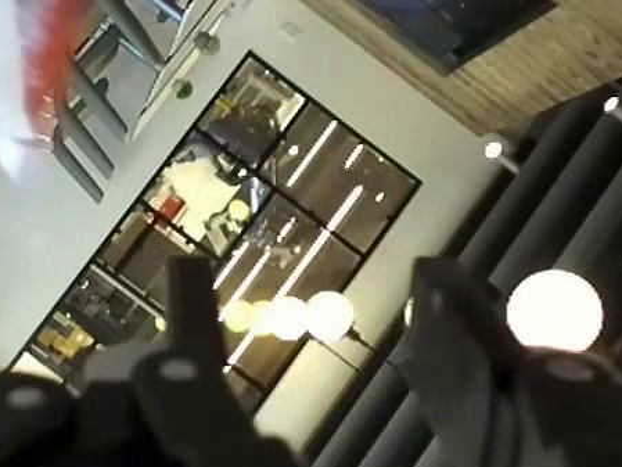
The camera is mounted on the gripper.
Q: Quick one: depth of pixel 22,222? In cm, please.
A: 565.1
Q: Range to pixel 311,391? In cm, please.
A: 614.9
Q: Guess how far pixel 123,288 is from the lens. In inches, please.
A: 231.3
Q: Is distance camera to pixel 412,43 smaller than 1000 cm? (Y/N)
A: Y
